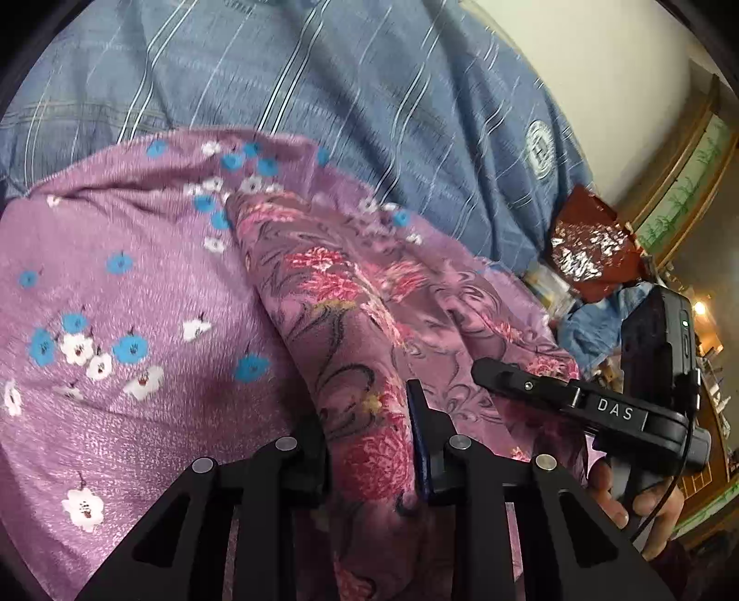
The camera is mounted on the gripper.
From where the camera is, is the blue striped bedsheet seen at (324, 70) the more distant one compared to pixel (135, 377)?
yes
